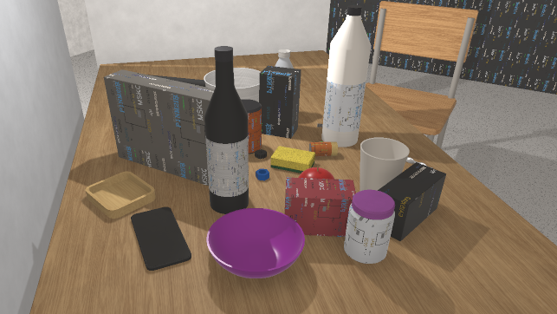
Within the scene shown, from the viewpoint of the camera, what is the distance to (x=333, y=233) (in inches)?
30.30

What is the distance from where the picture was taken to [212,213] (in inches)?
32.24

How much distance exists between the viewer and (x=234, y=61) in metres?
1.636

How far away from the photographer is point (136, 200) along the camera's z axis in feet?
2.676

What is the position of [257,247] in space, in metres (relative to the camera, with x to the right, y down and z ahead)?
(-0.035, 0.154, 0.734)

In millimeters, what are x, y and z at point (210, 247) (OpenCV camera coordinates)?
(-106, 143, 678)

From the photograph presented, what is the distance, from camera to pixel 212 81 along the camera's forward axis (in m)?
1.252

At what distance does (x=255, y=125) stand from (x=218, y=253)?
14.87 inches

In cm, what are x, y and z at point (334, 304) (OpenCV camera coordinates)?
(8.3, 21.7, 63.7)

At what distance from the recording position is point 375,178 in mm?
831

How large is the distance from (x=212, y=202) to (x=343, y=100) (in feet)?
1.289

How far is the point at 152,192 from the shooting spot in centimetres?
84.1

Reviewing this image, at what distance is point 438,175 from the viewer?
811 millimetres

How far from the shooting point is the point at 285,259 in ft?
2.303
